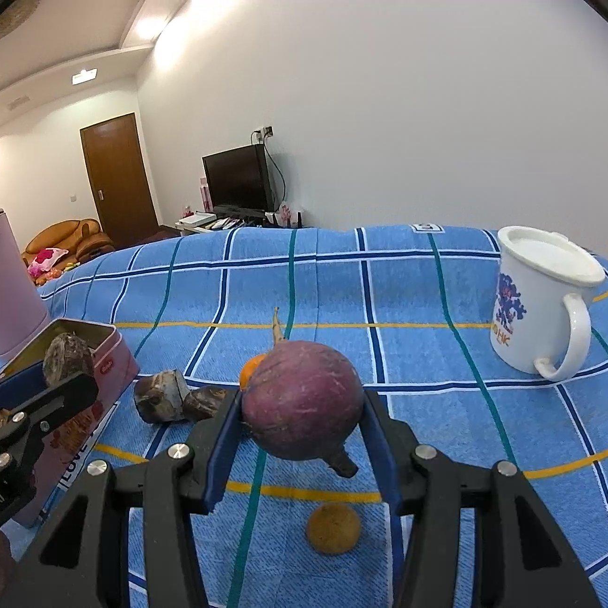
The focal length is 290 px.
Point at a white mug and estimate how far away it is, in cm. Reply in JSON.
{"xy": [540, 309], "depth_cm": 14.7}
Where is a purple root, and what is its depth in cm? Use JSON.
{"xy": [304, 402], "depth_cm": 9.0}
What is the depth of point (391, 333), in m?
0.24
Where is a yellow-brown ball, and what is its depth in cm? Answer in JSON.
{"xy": [334, 529], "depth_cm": 10.4}
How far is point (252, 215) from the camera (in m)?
1.75
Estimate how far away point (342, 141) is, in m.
1.20
